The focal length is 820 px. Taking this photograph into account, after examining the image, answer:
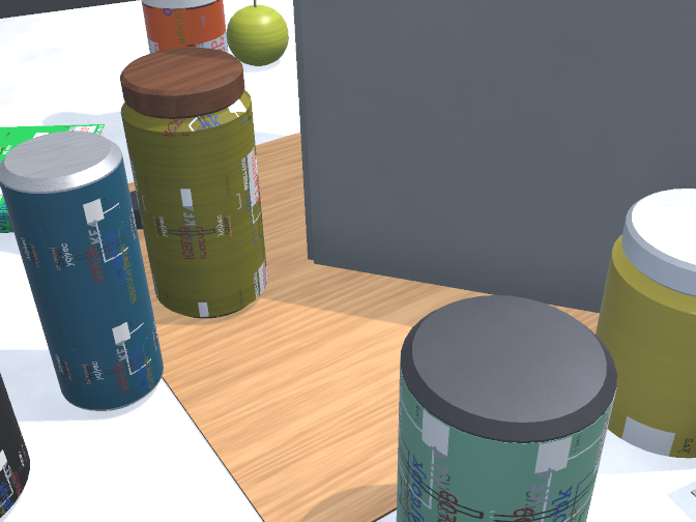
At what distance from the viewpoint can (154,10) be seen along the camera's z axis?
59.5cm

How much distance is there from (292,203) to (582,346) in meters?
0.33

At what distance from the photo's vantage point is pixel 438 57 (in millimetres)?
418

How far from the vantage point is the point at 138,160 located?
421 mm

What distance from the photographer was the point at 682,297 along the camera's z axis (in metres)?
0.33

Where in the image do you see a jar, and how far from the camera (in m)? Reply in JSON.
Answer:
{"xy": [693, 316], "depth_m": 0.332}

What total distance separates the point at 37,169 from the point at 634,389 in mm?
277

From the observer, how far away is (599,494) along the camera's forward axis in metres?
0.37

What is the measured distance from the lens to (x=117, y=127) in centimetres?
69.4

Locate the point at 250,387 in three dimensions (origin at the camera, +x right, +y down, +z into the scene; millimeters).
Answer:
(-51, 66, 427)

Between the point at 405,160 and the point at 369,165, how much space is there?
0.02 m

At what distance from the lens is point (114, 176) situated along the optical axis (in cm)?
35.4

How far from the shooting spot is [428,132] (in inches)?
17.45

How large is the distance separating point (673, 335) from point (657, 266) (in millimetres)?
30

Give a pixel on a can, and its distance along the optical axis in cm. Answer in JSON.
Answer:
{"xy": [84, 266], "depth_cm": 36.1}

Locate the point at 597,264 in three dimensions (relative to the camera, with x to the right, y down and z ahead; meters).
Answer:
(0.138, 0.002, 0.455)
